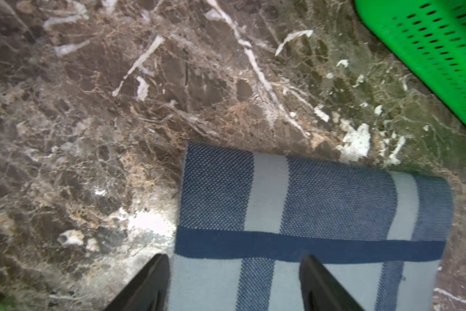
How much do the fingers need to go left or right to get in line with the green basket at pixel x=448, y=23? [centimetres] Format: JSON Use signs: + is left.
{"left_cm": -14.8}
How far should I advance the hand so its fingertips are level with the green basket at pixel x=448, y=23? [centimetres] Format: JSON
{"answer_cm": 9.7}
